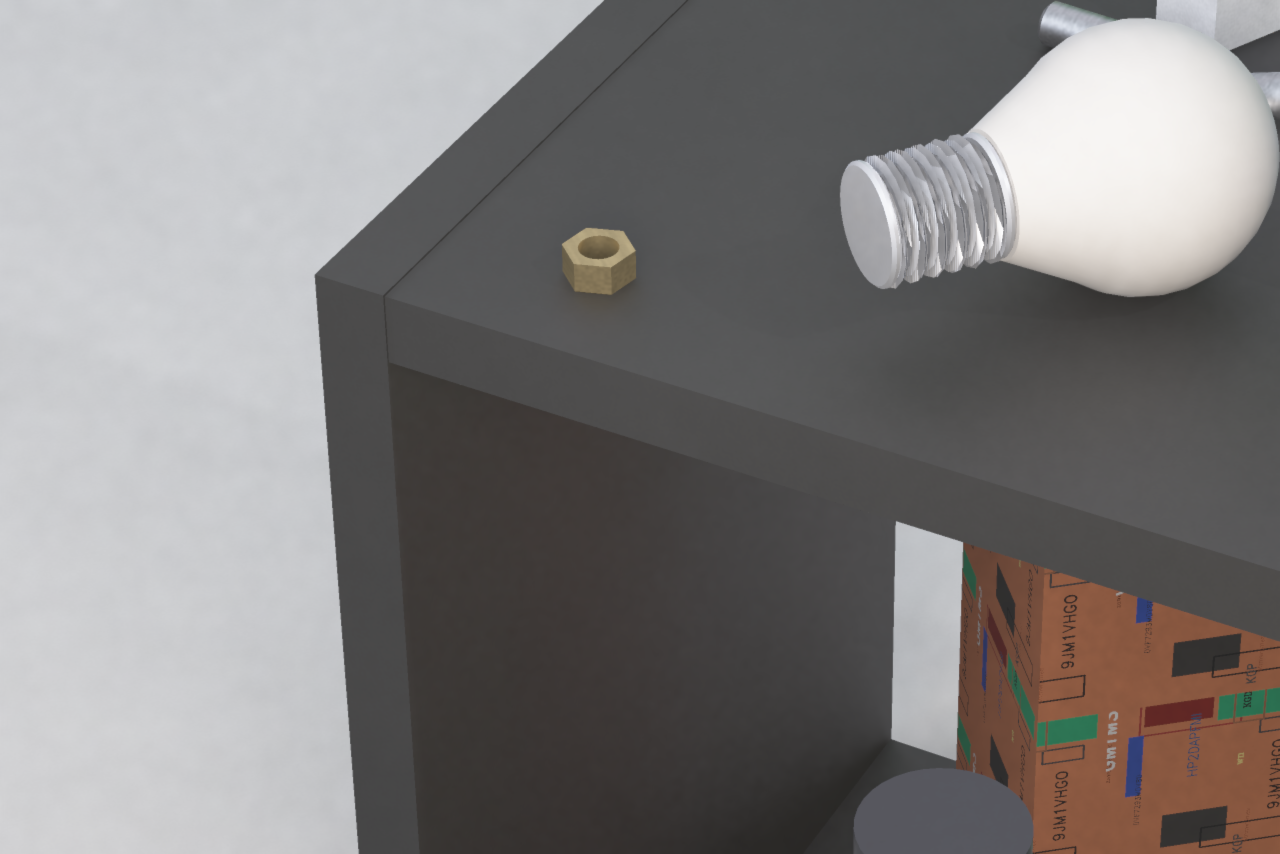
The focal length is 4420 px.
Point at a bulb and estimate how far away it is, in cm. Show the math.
Location: (1083, 171)
Edges: (1059, 44), (1059, 277)
Size in pixels = 277 - 44 = 233 px
Actual size: about 4.5 cm
Depth = focal length * actual size / size in pixels = 4420 * 4.5 / 233 = 85.4 cm
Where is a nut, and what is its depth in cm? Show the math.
Location: (599, 261)
Edges: (562, 261), (635, 261)
Size in pixels = 635 - 562 = 73 px
Actual size: about 1.4 cm
Depth = focal length * actual size / size in pixels = 4420 * 1.4 / 73 = 84.8 cm
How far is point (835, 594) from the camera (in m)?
1.138
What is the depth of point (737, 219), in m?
0.888
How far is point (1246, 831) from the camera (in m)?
1.041
